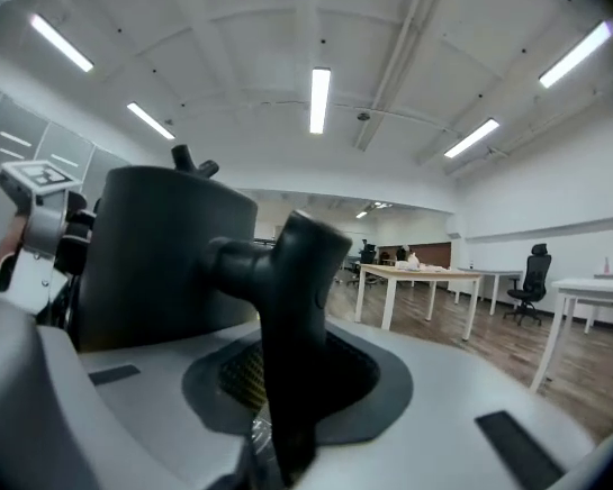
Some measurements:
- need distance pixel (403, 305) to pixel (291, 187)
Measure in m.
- I get 3.423m.
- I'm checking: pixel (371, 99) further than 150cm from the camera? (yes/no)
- Yes.
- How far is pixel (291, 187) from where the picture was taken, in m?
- Maybe 3.843m.
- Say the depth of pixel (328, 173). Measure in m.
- Roughly 3.840m.
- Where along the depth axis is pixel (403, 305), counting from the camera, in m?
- Maybe 2.889m.
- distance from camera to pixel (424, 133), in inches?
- That's 109.6in.
